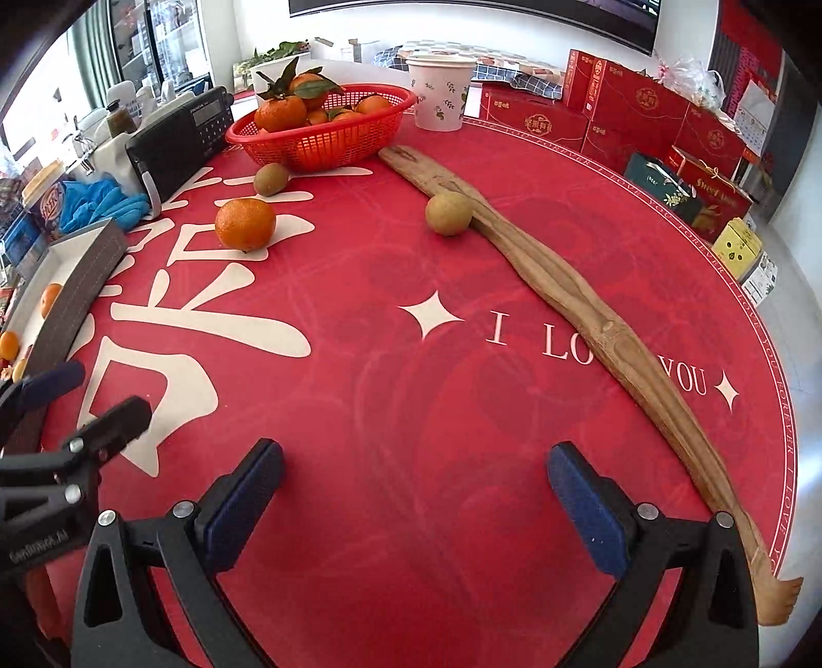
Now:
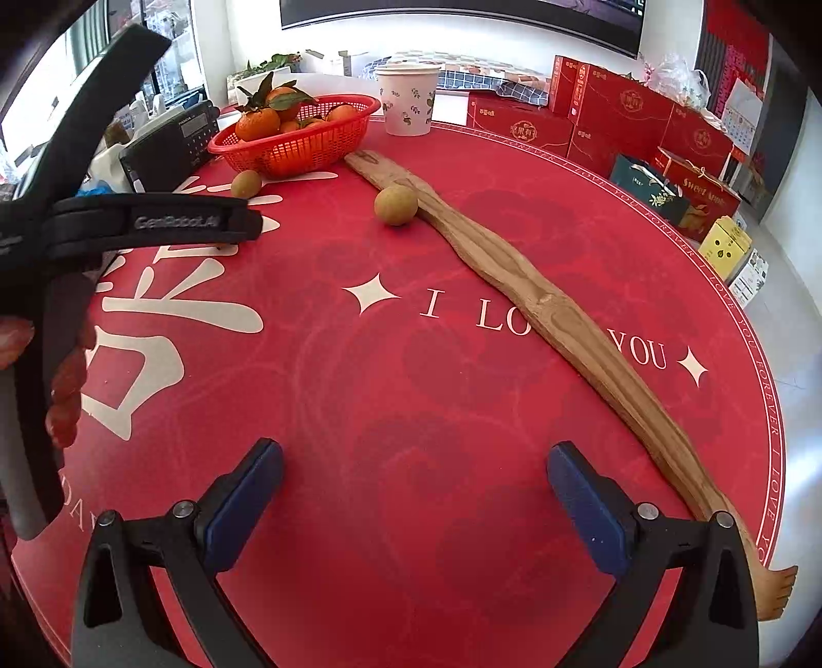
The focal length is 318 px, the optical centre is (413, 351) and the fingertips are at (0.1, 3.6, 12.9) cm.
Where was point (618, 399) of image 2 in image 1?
[671, 429]
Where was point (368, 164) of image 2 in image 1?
[407, 162]
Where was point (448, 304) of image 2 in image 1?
[514, 329]
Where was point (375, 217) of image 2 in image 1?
[425, 225]
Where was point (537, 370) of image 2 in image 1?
[600, 401]
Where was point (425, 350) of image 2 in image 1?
[496, 381]
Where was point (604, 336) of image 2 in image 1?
[658, 365]
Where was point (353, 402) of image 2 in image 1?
[426, 440]
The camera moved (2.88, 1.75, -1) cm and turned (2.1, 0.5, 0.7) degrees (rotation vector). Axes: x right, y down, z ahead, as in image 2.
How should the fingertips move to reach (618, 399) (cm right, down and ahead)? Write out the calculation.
Same point in image 1: (671, 429)
Lens distortion: too large to triangulate
Depth ≈ 11.8 cm
Right of the camera ≈ 9.0 cm
Down from the camera ≈ 2.1 cm
Offset = (right, down, depth) - fingertips = (9.0, 2.1, 11.8) - (0.1, 3.6, 12.9) = (8.9, -1.5, -1.1) cm
Between the fingers? no
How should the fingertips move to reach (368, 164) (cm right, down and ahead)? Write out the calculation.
Same point in image 1: (407, 162)
Lens distortion: too large to triangulate
Depth ≈ 23.0 cm
Right of the camera ≈ -3.8 cm
Down from the camera ≈ -15.6 cm
Offset = (right, down, depth) - fingertips = (-3.8, -15.6, 23.0) - (0.1, 3.6, 12.9) = (-3.9, -19.2, 10.1) cm
Between the fingers? no
